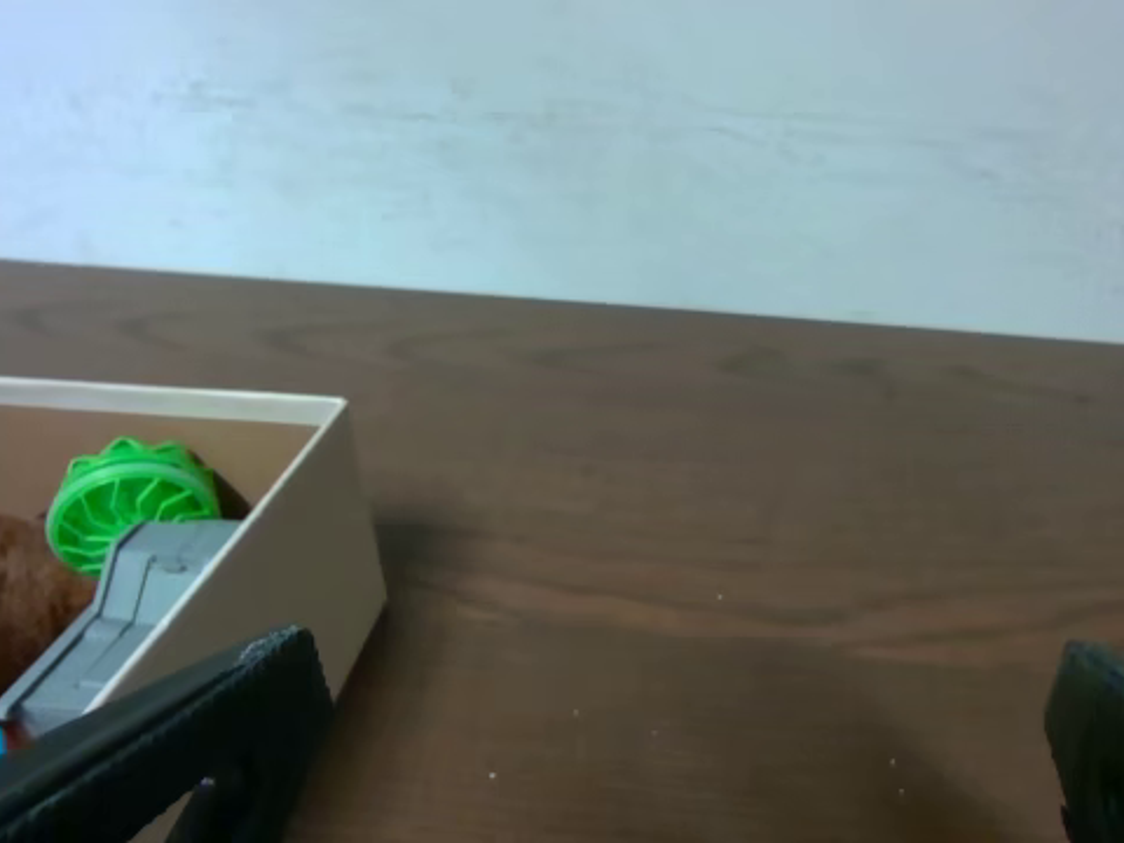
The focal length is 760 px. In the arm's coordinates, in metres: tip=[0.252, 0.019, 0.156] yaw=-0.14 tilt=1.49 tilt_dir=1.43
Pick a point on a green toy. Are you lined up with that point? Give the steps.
Green toy: at (132, 483)
Going straight down, the gripper lands: below the picture
Error right in the picture ≈ -0.190 m
Error up in the picture ≈ 0.150 m
Picture right, in the arm's axes = (cos(yaw), sin(yaw)) = (cos(-0.14), sin(-0.14)) = (0.990, -0.140)
Picture up, in the arm's axes = (-sin(yaw), cos(yaw)) = (0.140, 0.990)
Move = error right · picture right + error up · picture up = -0.190 · (0.990, -0.140) + 0.150 · (0.140, 0.990) = (-0.167, 0.175) m
Goal = tip + move = (0.252, 0.019) + (-0.167, 0.175) = (0.085, 0.194) m
Length of the move = √((-0.167)² + 0.175²) = 0.242 m
Lined up (within 0.02 m)? 0.242 ≥ 0.02, so no
